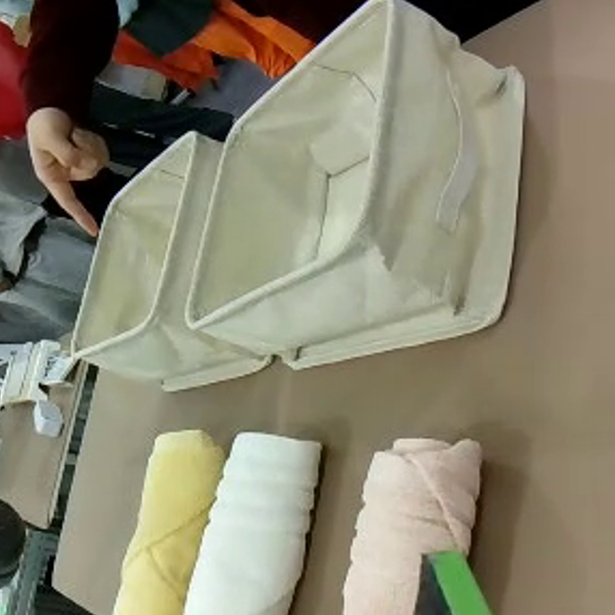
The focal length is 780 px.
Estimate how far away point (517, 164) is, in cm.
52.4
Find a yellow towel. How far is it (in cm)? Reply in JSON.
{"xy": [181, 469], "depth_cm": 76.9}
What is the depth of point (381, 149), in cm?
46.9
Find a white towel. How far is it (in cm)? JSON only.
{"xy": [248, 566], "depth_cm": 60.1}
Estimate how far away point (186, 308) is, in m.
0.711
